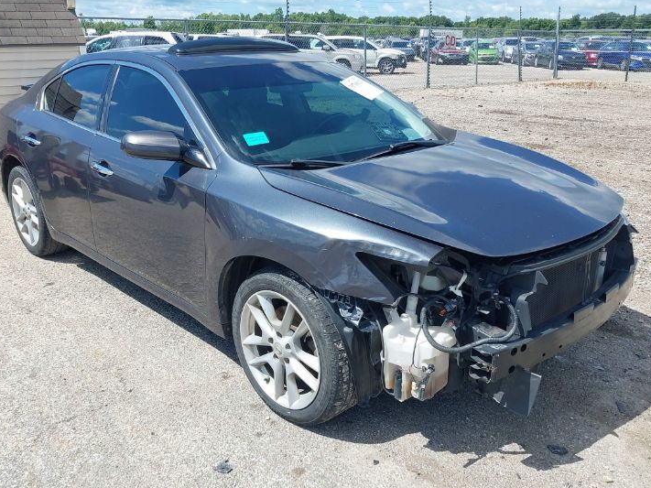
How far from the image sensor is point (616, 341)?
4234mm

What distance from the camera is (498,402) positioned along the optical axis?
2937 mm

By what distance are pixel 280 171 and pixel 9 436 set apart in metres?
1.90

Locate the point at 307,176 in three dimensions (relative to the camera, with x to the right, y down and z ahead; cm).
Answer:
(-9, -34, 336)

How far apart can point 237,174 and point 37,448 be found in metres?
1.66

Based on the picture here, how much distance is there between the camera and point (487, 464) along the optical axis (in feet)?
10.2

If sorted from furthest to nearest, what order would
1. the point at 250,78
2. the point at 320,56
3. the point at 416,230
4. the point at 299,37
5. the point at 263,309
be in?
the point at 299,37
the point at 320,56
the point at 250,78
the point at 263,309
the point at 416,230

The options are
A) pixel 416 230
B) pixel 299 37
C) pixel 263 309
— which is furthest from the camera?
pixel 299 37

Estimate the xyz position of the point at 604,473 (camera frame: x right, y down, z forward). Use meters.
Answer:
(1.25, 1.03, 3.02)

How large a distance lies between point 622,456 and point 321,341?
1.51 meters

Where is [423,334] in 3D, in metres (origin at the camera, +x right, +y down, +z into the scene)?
(0.41, 0.38, 2.80)

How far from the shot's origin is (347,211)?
2.99 metres

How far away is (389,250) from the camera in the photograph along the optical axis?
9.20 feet

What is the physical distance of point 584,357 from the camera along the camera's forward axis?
4042 mm

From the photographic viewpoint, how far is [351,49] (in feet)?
85.9

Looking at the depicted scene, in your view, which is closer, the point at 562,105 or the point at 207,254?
the point at 207,254

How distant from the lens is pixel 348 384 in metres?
3.03

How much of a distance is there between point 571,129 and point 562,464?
395 inches

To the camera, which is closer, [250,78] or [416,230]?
[416,230]

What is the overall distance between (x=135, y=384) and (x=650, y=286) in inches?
148

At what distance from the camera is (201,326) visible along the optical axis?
4.47 metres

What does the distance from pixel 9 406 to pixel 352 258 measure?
2105 millimetres
